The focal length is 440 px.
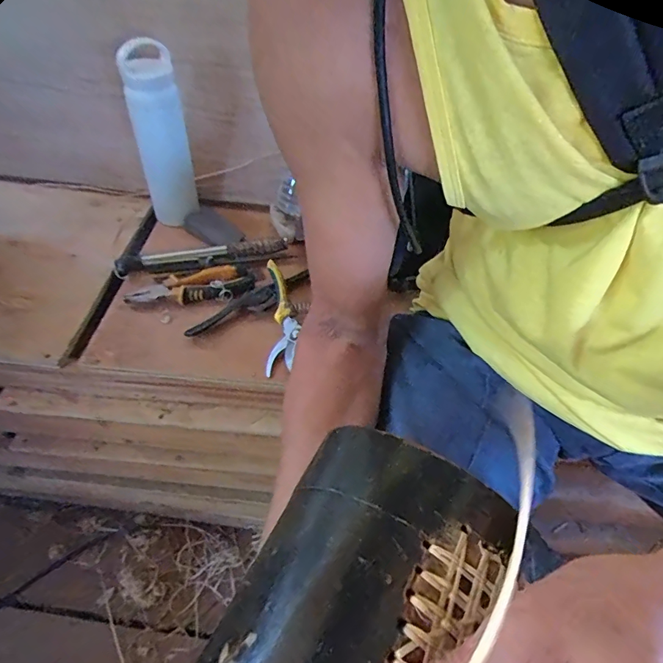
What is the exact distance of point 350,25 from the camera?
20.1 cm

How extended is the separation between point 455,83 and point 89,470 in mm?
624

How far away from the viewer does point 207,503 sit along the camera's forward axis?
1.979 feet

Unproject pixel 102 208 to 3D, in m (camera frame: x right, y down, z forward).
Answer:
(-0.355, -0.191, 0.681)

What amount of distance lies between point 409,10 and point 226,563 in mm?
671

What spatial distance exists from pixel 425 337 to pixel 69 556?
60.7 centimetres

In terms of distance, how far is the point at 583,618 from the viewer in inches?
5.99

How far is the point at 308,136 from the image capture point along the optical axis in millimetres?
247

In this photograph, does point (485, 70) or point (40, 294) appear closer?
point (485, 70)

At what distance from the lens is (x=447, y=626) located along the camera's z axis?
0.199 m

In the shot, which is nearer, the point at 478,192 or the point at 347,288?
the point at 478,192

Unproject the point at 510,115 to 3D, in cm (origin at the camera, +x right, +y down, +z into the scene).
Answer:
(7.7, -9.3, 18.9)

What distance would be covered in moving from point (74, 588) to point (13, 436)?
233 millimetres

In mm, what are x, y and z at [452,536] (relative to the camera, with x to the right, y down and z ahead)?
(62, 105, 225)

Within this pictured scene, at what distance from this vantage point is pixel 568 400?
0.352 meters

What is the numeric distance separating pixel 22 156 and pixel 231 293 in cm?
35.1

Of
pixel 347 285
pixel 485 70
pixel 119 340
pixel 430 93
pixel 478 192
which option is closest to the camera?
pixel 485 70

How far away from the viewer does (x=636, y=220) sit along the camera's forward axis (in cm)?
23.1

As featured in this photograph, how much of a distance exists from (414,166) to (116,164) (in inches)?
32.38

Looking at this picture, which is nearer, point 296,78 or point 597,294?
point 296,78

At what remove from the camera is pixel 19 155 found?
1.933ft

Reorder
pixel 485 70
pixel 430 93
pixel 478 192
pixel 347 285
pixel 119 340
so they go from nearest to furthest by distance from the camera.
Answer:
1. pixel 485 70
2. pixel 430 93
3. pixel 478 192
4. pixel 347 285
5. pixel 119 340

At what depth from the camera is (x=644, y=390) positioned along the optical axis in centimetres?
30.6
